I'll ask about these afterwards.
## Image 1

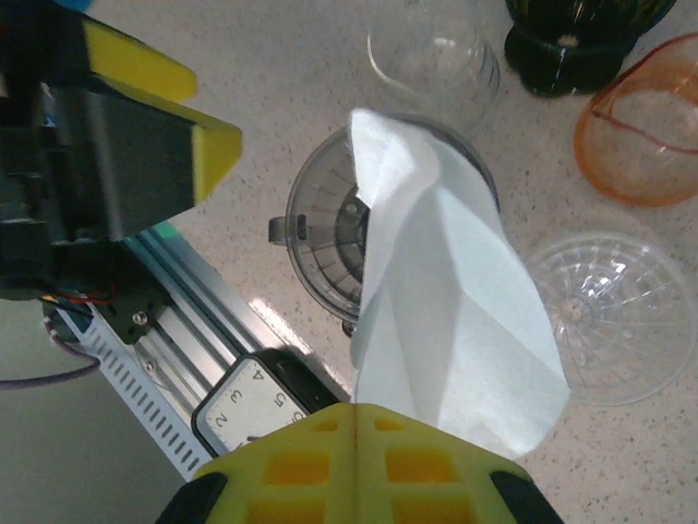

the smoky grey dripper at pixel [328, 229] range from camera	23.4 centimetres
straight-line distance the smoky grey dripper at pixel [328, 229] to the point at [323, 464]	17.2 centimetres
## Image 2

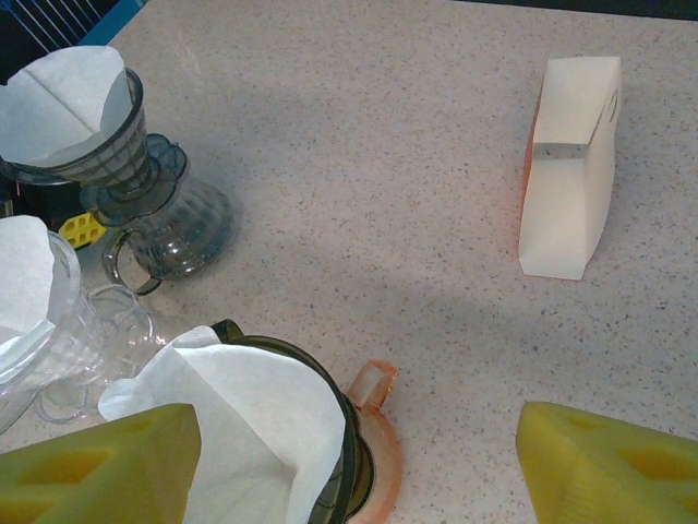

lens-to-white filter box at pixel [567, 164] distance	39.5 centimetres
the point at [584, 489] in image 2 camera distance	6.8 centimetres
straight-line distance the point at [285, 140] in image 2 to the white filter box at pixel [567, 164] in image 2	29.8 centimetres
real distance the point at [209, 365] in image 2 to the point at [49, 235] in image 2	12.3 centimetres
